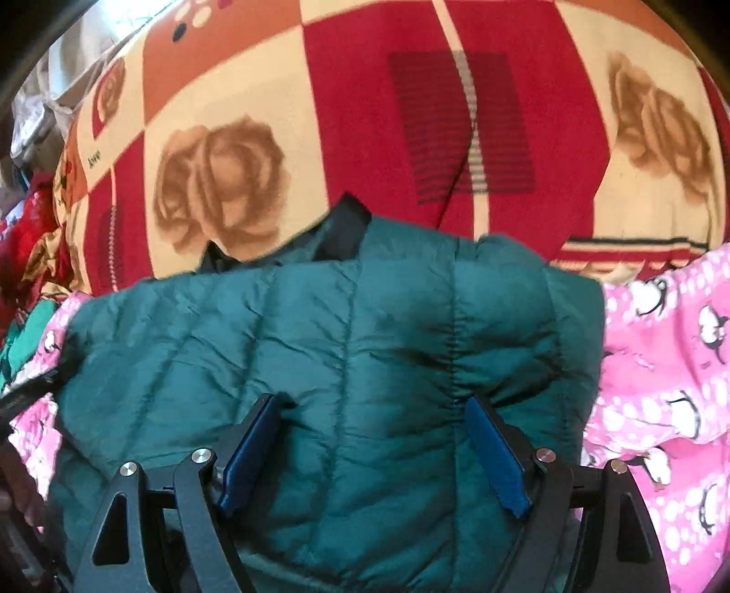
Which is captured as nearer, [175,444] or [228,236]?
[175,444]

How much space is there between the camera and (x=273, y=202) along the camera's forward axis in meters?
0.23

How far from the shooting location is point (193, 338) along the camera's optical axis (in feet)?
0.48

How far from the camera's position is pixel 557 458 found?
0.07 meters

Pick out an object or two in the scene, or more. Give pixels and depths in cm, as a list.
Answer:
- black collar (342, 228): 19.5 cm

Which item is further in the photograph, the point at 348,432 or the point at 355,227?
the point at 355,227

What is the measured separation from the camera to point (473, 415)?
10.1 centimetres

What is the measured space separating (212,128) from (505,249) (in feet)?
0.97

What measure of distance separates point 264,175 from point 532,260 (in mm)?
231

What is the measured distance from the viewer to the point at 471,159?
0.18 metres

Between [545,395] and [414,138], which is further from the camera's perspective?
[414,138]

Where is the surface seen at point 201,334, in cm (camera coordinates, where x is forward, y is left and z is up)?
(14.6, 9.8, -0.7)

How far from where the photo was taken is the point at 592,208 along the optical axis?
0.17 m

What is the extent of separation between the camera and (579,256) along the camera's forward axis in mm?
185

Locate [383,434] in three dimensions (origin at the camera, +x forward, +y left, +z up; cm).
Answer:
(10.2, -0.6, -4.3)

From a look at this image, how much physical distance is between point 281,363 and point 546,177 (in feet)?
0.77

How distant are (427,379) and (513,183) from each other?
0.575 feet

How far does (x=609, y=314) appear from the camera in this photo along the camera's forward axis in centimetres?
16.6
